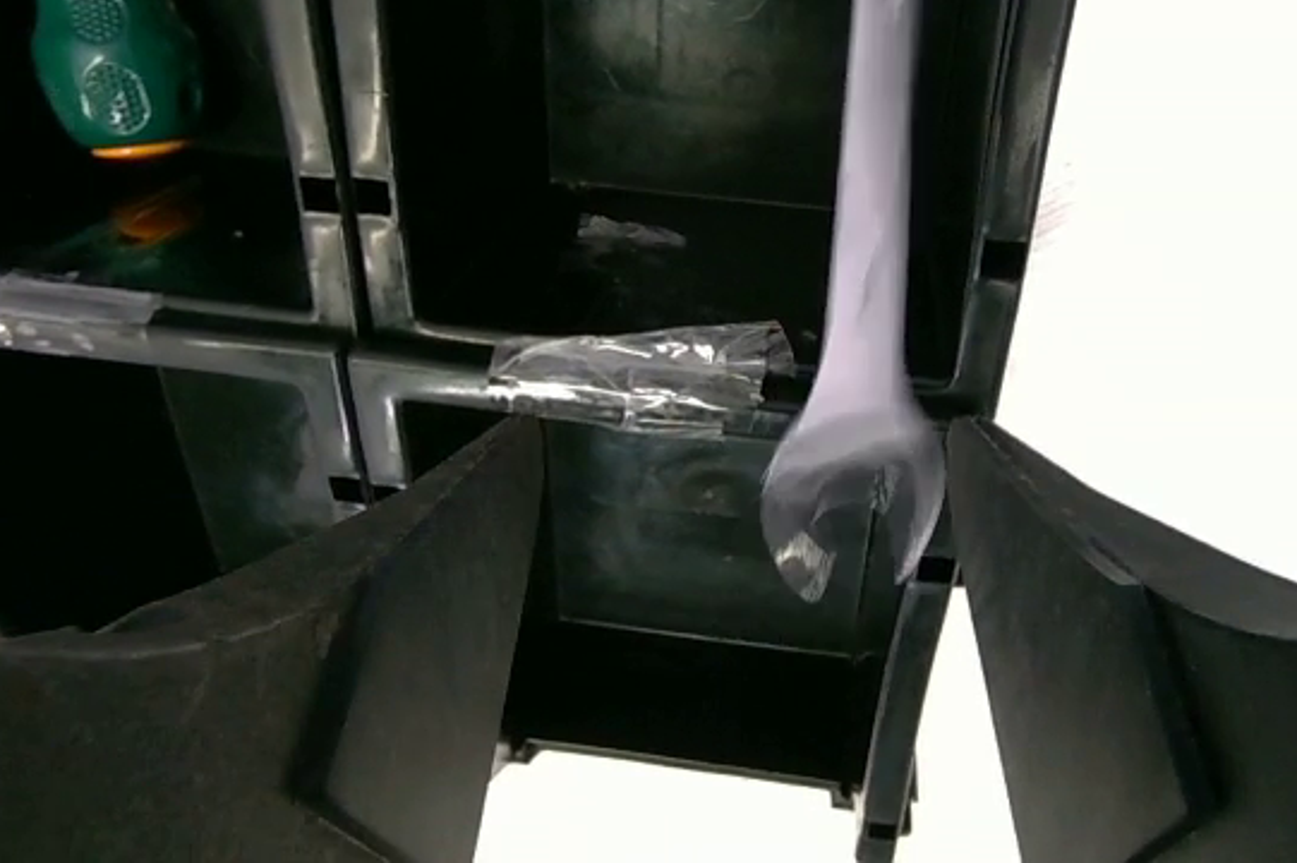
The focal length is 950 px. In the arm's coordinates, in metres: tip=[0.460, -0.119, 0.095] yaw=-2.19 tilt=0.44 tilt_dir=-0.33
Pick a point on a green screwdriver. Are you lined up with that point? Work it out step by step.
Green screwdriver: pixel (94, 25)
Going straight down, the gripper lands at: (759, 367)
Offset right in the picture ≈ -0.155 m
Offset up in the picture ≈ 0.054 m
Picture right, in the arm's axes = (cos(yaw), sin(yaw)) = (cos(-2.19), sin(-2.19)) = (-0.580, -0.814)
Picture up, in the arm's axes = (-sin(yaw), cos(yaw)) = (0.814, -0.580)
Move = offset right × picture right + offset up × picture up = -0.155 × (-0.580, -0.814) + 0.054 × (0.814, -0.580) = (0.134, 0.095) m
Target = tip + move = (0.460, -0.119) + (0.134, 0.095) = (0.594, -0.024) m
Distance to move = √(0.134² + 0.095²) = 0.164 m
Lined up (within 0.02 m)? 0.164 ≥ 0.02, so no
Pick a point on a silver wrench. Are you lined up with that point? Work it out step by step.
Silver wrench: pixel (873, 192)
Going straight down, the gripper lands at: (759, 367)
Offset right in the picture ≈ 0.020 m
Offset up in the picture ≈ 0.033 m
Picture right, in the arm's axes = (cos(yaw), sin(yaw)) = (cos(-2.19), sin(-2.19)) = (-0.580, -0.814)
Picture up, in the arm's axes = (-sin(yaw), cos(yaw)) = (0.814, -0.580)
Move = offset right × picture right + offset up × picture up = 0.020 × (-0.580, -0.814) + 0.033 × (0.814, -0.580) = (0.015, -0.035) m
Target = tip + move = (0.460, -0.119) + (0.015, -0.035) = (0.475, -0.154) m
Distance to move = √(0.015² + (-0.035)²) = 0.038 m
Lined up (within 0.02 m)? 0.038 ≥ 0.02, so no
